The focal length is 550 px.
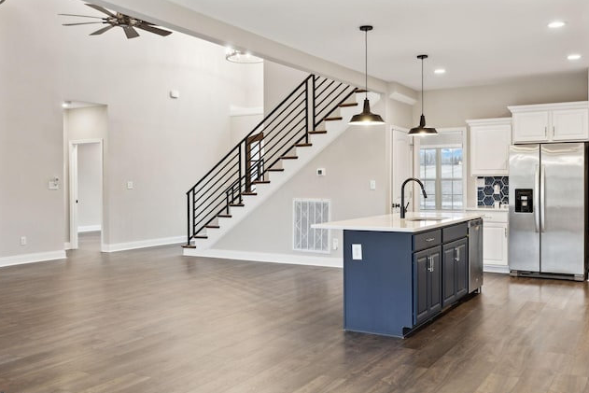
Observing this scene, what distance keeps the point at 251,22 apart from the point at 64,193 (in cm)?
695

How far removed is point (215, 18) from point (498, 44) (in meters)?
3.06

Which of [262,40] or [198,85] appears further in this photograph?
[198,85]

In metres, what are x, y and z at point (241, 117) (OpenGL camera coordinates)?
(-1.23, 1.83, -12.75)

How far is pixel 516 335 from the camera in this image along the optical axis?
15.0 ft

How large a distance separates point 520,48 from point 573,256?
2.87 m

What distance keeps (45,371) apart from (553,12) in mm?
4945

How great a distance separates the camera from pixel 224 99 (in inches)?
499

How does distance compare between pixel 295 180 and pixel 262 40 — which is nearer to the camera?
pixel 262 40

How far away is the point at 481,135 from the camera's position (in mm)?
8045

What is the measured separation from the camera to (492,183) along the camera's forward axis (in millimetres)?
8288

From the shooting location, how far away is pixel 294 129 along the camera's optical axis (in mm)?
9443

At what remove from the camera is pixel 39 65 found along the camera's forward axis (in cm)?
887

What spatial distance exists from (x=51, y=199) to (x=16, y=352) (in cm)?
548

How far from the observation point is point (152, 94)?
10826 mm

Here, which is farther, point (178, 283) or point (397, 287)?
point (178, 283)

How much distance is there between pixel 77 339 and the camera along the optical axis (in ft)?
14.6

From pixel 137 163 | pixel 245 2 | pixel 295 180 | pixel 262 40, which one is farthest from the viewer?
pixel 137 163

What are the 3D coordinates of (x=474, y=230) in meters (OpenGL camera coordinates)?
(2.01, -0.38, -6.19)

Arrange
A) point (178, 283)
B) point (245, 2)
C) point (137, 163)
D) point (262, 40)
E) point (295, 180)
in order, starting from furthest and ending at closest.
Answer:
point (137, 163) → point (295, 180) → point (178, 283) → point (262, 40) → point (245, 2)

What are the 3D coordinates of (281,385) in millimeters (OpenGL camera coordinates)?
(-81, -1169, -3431)

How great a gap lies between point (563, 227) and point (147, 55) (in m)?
7.90

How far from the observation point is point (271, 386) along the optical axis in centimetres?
340
